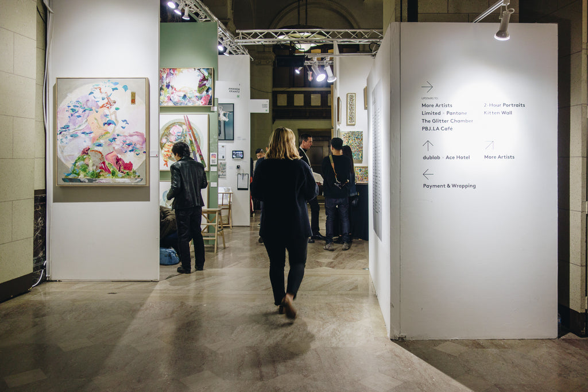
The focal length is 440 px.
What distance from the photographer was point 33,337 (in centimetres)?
323

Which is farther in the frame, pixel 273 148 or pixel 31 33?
pixel 31 33

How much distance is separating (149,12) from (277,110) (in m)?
11.1

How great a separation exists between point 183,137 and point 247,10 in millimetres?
8203

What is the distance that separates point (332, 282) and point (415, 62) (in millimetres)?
2610

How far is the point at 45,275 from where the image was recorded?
4844 millimetres

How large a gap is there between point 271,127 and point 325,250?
373 inches

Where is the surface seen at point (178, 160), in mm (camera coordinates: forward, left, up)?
(5391, 1431, 437)

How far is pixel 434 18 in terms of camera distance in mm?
3453

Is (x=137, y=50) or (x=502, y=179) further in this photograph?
(x=137, y=50)

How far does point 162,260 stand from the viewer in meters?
5.77

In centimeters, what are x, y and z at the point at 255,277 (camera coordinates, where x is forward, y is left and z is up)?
(503, 44, -94)

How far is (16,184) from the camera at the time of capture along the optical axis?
429cm

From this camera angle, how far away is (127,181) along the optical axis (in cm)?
482

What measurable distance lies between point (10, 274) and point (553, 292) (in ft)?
15.5

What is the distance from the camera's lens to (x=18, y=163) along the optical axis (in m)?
4.30

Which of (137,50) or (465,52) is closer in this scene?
(465,52)

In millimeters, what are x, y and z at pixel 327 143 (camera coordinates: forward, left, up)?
(16281, -1233, 1963)

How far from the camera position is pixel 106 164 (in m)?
4.82

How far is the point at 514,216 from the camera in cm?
313

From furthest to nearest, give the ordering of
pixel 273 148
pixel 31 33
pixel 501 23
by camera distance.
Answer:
pixel 31 33 > pixel 273 148 > pixel 501 23

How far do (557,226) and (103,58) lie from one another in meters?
4.66

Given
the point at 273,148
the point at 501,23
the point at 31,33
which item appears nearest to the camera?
the point at 501,23
